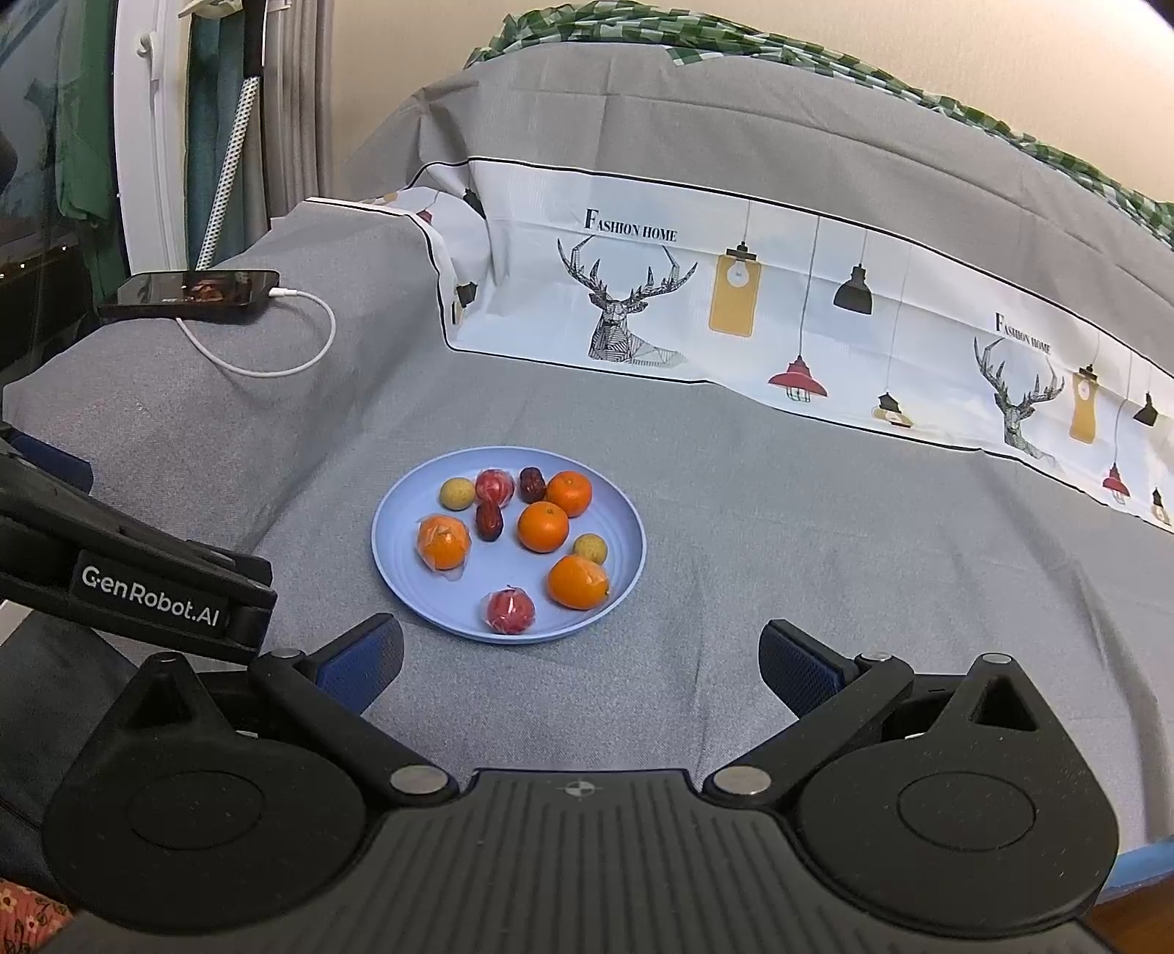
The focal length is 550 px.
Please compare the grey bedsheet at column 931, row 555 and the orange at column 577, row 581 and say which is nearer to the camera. the orange
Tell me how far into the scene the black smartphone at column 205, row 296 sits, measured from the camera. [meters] 0.334 meters
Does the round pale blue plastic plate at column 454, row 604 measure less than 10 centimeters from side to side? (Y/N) N
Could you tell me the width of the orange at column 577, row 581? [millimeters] 41 millimeters
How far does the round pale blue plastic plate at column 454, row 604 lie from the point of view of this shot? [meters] 0.359 meters
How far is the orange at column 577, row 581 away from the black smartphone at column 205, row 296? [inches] 14.2 inches
